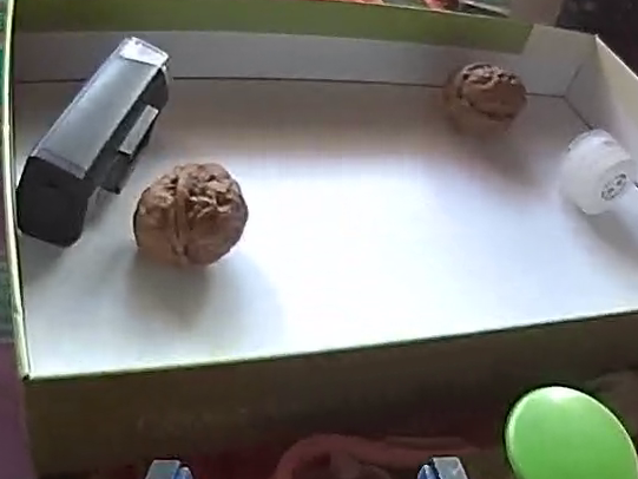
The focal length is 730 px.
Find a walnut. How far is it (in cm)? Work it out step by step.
Pixel: (189, 218)
Opposite edges: (135, 214), (248, 214)
Apparent span = 248 - 135 = 113 px
True span ≈ 2.8 cm
Distance from the camera = focal length · true span / apparent span = 730 · 2.8 / 113 = 18.1 cm
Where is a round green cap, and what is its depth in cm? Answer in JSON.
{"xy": [570, 452], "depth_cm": 14.1}
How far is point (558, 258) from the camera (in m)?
0.231
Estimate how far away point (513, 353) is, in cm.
16.0
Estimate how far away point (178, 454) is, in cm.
15.0
